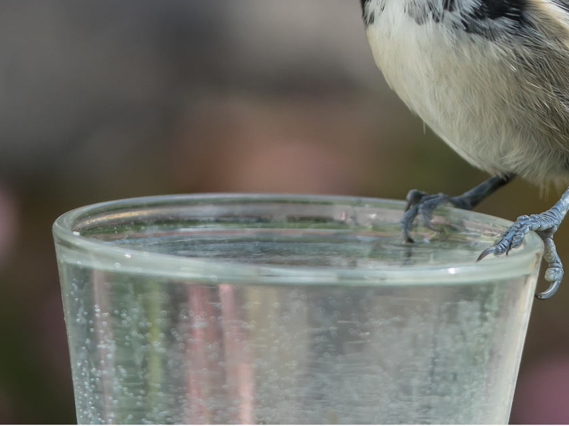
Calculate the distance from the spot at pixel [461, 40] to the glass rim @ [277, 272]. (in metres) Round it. About 0.06 metres.
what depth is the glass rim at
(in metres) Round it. About 0.17 metres.
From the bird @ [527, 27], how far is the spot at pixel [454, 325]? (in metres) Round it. About 0.06 metres.
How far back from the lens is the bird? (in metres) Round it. About 0.22 metres.
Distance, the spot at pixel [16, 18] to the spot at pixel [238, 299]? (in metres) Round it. About 0.18 metres.
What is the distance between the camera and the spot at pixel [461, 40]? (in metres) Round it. About 0.21 metres.
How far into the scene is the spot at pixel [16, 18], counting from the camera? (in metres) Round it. About 0.32 metres.
